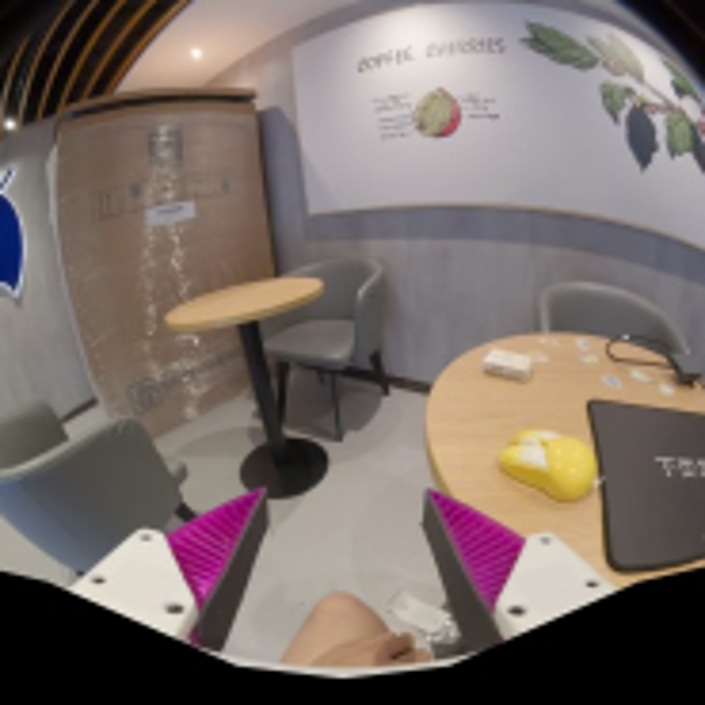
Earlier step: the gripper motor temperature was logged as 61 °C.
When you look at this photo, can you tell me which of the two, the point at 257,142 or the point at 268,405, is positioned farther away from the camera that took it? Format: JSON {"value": "point at 257,142"}
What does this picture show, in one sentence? It shows a wide-angle view from a gripper in a seating area with wood-topped tables, grey chairs and a botanical poster on the wall.
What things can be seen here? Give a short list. Tables, grey chairs, wall poster, wrapped panel, yellow object, dark flat item, gripper fingers
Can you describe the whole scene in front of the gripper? The view shows a café-like seating area with round wood-topped tables and grey chairs. The table on the right holds a yellow and white object, a dark flat item and a small white box, while a large wrapped panel stands against the back wall. A wall poster shows a fruit and a leafy branch, and the gripper's magenta-lined fingers are at the bottom.
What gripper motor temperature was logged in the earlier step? 61 °C
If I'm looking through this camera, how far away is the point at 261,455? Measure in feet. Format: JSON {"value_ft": 5}
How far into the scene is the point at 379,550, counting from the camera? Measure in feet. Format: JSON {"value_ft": 3}
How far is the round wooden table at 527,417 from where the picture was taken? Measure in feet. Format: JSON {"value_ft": 1}
